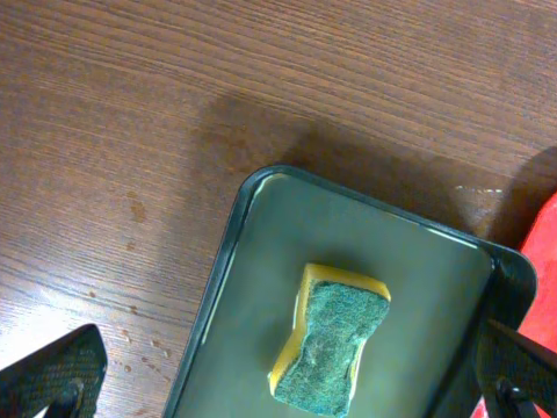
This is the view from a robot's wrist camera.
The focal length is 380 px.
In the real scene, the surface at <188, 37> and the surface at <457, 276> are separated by 239 millimetres, point to point.
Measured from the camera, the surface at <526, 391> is 74 millimetres away.
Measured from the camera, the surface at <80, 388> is 86 millimetres away.
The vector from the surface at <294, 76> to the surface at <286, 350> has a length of 184 millimetres.
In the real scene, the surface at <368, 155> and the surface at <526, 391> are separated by 189 millimetres, point to point.
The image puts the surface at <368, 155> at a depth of 248 millimetres.
